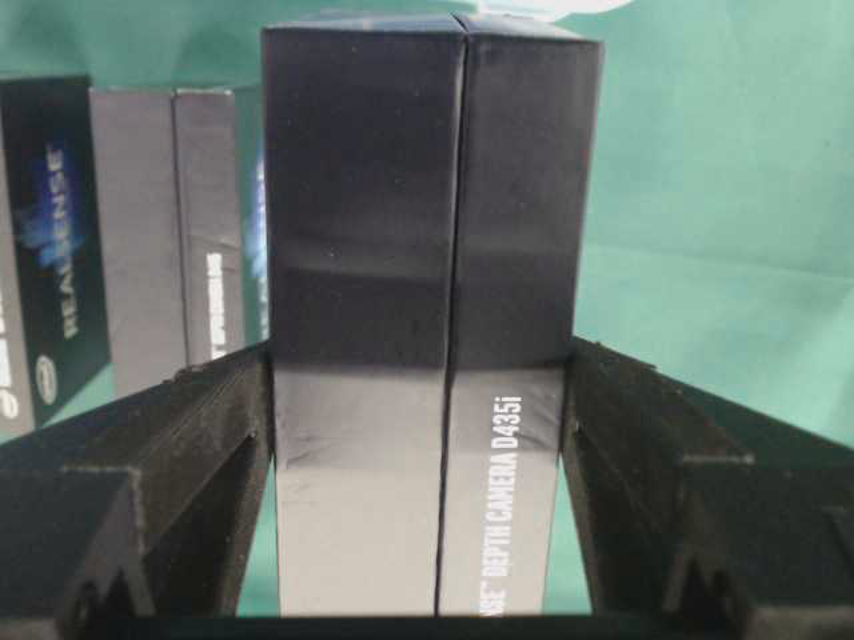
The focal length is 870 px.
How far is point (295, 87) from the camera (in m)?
0.13
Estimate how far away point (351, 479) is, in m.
0.15
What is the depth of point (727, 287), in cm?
42.3
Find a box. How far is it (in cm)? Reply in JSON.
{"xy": [55, 347], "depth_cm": 38.0}
